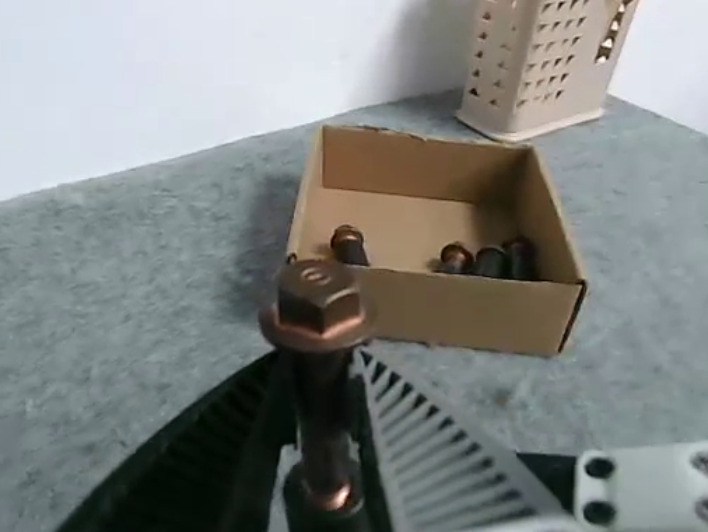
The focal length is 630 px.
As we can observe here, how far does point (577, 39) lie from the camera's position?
1.647 ft

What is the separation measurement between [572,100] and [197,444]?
521 millimetres

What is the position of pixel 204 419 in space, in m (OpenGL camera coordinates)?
(-0.025, -0.026, -0.106)

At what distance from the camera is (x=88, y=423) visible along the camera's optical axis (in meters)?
0.287

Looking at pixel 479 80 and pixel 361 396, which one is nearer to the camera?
pixel 361 396

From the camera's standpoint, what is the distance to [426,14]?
55.9 cm

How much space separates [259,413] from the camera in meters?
0.109

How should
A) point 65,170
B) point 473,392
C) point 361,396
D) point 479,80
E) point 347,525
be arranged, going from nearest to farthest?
1. point 361,396
2. point 347,525
3. point 473,392
4. point 65,170
5. point 479,80

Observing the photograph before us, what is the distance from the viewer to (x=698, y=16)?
0.757 metres

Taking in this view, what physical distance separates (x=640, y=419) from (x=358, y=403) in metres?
0.256

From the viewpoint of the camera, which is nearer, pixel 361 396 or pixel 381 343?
pixel 361 396

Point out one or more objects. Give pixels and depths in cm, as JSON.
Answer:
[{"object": "box", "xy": [428, 310], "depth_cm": 33.0}, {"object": "beige perforated holder", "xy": [547, 25], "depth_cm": 47.5}, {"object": "copper bolt", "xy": [316, 333], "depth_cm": 11.5}]

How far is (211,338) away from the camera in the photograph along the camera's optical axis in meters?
0.337

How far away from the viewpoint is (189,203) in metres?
0.435

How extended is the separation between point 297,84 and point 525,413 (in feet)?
1.066

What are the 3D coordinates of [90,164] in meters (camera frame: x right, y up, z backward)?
(-0.187, 0.072, -0.444)

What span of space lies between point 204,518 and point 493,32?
1.608 feet

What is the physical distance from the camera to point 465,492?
0.088 m
